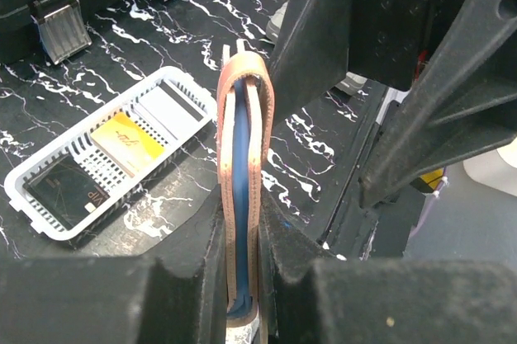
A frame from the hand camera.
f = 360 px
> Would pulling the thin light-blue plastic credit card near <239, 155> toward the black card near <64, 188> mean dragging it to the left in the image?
Yes.
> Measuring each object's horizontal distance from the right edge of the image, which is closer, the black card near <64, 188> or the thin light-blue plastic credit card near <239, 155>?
The thin light-blue plastic credit card.
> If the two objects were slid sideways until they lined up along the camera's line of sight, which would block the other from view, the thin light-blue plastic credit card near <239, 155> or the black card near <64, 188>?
The thin light-blue plastic credit card.
